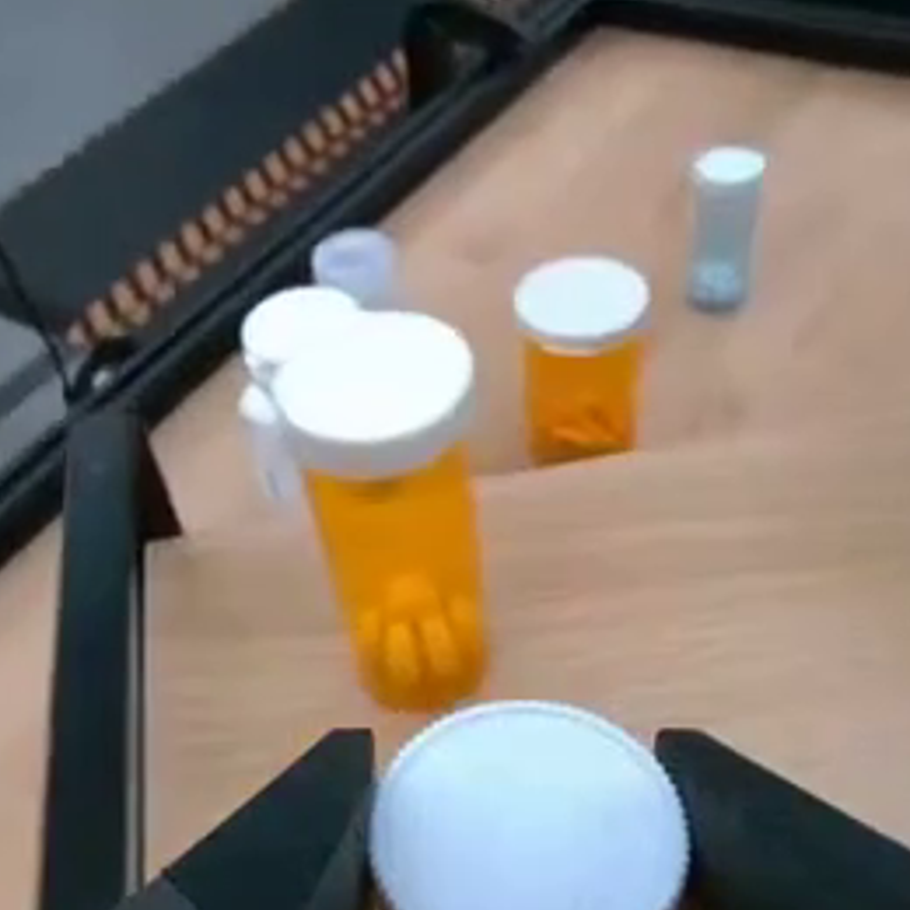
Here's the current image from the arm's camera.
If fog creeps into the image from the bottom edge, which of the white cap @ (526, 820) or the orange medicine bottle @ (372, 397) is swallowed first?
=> the white cap
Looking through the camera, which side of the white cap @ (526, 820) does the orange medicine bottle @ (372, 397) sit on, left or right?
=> left
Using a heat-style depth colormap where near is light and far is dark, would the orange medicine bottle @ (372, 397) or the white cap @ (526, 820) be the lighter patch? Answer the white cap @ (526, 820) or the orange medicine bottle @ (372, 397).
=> the white cap
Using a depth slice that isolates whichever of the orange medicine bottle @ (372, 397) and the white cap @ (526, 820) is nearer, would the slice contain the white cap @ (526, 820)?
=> yes
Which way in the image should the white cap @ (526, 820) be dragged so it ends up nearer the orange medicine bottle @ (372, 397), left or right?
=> left
